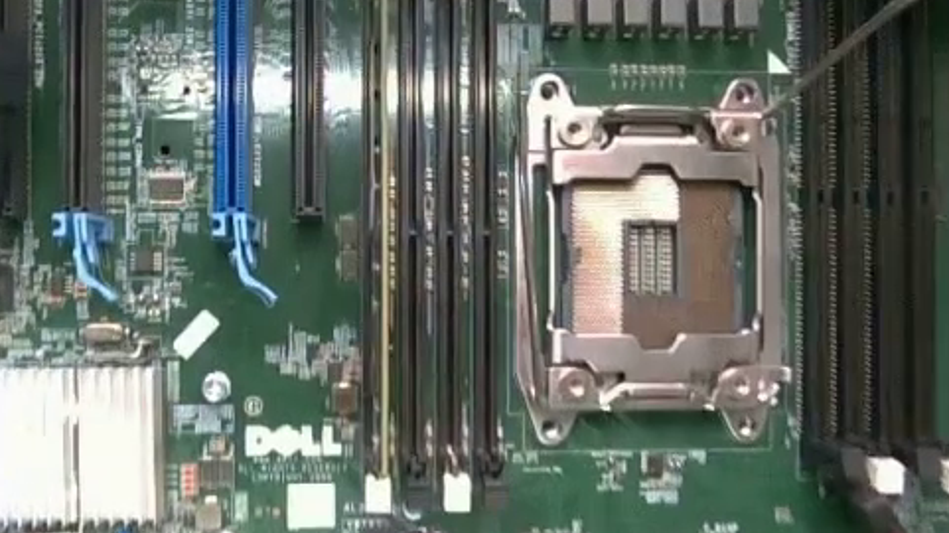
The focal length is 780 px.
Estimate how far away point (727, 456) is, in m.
0.219
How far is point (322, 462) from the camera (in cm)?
21.5
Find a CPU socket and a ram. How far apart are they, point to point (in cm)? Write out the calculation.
CPU socket: pixel (650, 259), depth ~ 21.7 cm
Ram: pixel (383, 214), depth ~ 21.2 cm
Offset in the image plane ~ 7.6 cm
Depth offset = 21.7 - 21.2 = 0.5 cm
Straight-line distance = sqrt(offset in the image plane**2 + depth offset**2) = sqrt(7.6**2 + 0.5**2) = 7.6 cm
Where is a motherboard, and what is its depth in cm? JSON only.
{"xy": [306, 350], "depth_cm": 21.5}
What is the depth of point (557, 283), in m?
0.215
